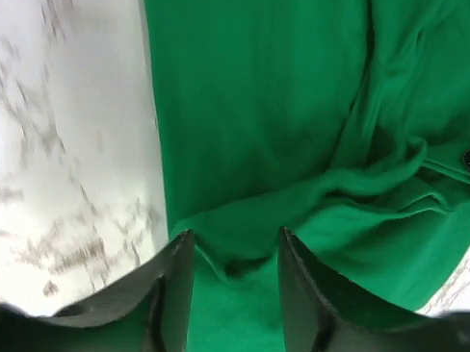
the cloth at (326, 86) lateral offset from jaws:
right: 0.043 m
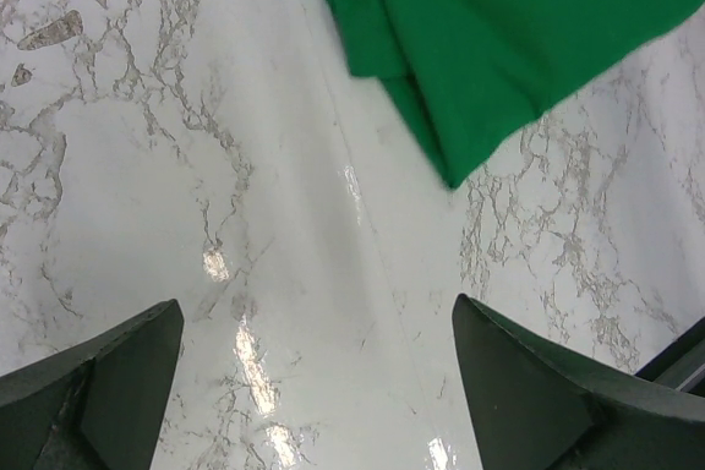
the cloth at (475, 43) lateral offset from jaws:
right: 0.083 m
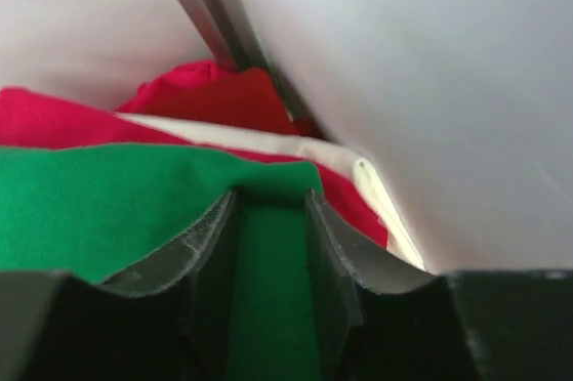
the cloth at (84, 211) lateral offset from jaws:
left: 0.061 m
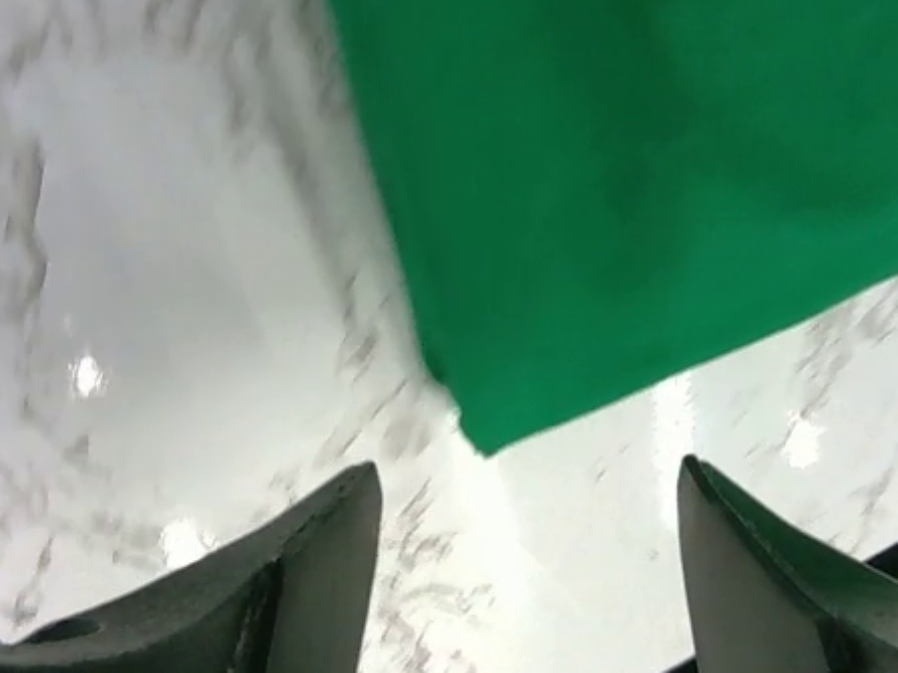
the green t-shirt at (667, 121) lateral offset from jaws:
right: 0.028 m
